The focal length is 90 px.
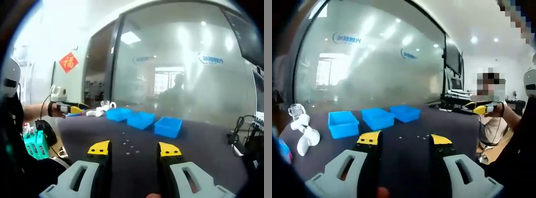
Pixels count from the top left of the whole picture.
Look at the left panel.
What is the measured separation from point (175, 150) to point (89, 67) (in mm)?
1853

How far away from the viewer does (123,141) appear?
0.315m

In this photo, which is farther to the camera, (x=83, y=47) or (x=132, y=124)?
(x=83, y=47)

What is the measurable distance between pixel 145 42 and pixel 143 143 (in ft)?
2.985

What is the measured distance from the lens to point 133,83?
34.54 inches

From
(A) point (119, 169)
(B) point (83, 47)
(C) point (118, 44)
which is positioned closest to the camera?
(A) point (119, 169)

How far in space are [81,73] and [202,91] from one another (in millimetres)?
1945

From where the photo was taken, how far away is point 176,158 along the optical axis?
66 millimetres

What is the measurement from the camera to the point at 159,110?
75.0cm

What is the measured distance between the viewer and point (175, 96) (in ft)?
2.171

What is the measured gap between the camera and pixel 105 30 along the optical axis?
118.7 cm

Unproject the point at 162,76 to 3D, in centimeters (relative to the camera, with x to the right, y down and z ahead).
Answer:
(22.7, -21.9, 70.8)

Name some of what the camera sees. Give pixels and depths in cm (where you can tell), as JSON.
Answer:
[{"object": "bins", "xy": [141, 120], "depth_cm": 44.3}, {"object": "green crate", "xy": [33, 144]}, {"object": "loose hardware", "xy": [131, 146], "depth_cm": 28.4}]

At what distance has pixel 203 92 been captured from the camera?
1.723ft

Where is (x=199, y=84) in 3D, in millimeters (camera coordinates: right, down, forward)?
(493, -134, 539)

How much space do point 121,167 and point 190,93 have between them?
2.169ft

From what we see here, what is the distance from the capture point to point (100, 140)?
29.8 centimetres

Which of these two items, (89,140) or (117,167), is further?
(89,140)
